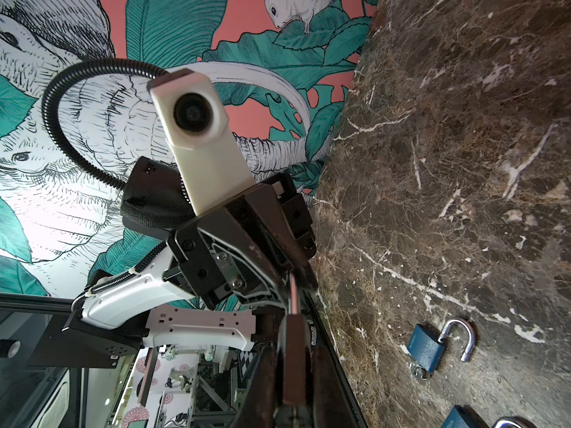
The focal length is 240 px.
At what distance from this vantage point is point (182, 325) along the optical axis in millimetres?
430

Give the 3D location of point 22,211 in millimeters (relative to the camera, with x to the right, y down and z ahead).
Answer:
(-658, -5, 616)

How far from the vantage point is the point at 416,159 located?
1.199 feet

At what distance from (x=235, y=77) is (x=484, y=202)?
586 millimetres

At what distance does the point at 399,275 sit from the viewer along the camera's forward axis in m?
0.349

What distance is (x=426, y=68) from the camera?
38.6cm

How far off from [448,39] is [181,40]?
0.544 meters

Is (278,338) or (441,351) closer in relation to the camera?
(278,338)

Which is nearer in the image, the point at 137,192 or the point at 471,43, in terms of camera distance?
the point at 137,192

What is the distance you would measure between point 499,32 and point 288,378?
0.412 metres

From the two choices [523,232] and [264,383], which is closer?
[264,383]

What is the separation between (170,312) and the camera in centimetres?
43.9

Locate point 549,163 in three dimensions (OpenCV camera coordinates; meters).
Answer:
(0.240, -0.043, 0.214)

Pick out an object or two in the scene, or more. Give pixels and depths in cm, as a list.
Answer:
- small key (419, 370): 28.3 cm

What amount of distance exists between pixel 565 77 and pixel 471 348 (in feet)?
0.836

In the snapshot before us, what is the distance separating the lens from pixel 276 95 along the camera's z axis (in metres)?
0.652

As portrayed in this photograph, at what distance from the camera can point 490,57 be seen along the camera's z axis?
288mm

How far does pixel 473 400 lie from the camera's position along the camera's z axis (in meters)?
0.227
